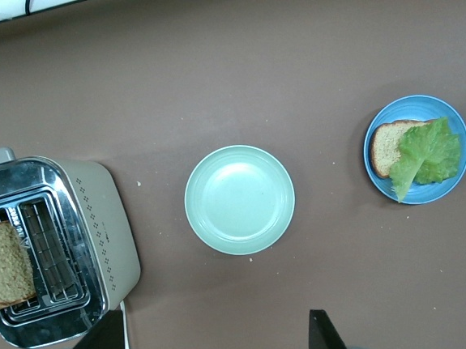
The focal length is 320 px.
object width the pale green plate at pixel column 241, row 199:
200 millimetres.
point-to-point distance the toaster at pixel column 99, row 235–the blue plate at pixel column 448, row 185:
610 millimetres.
